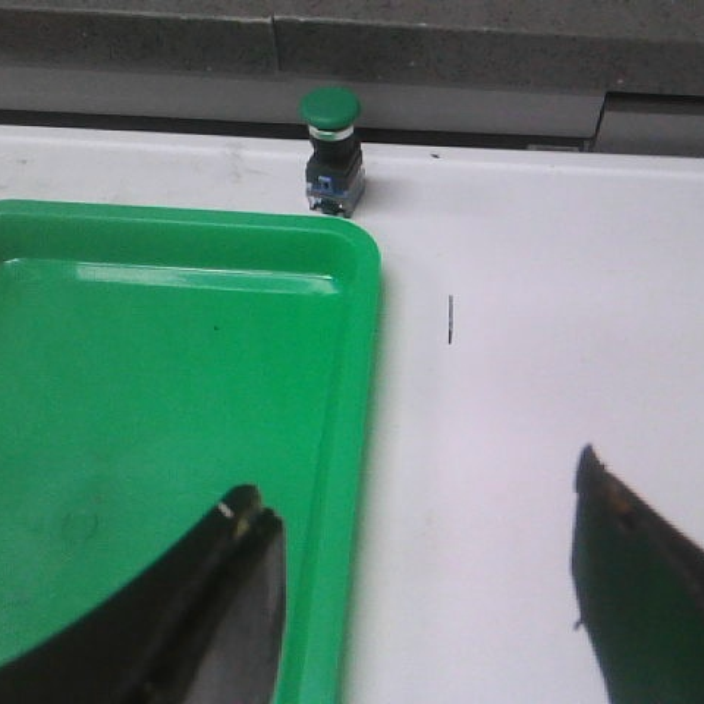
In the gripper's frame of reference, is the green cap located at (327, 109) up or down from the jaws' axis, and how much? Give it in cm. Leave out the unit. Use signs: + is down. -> -4.5
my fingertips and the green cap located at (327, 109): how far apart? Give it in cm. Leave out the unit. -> 36.6
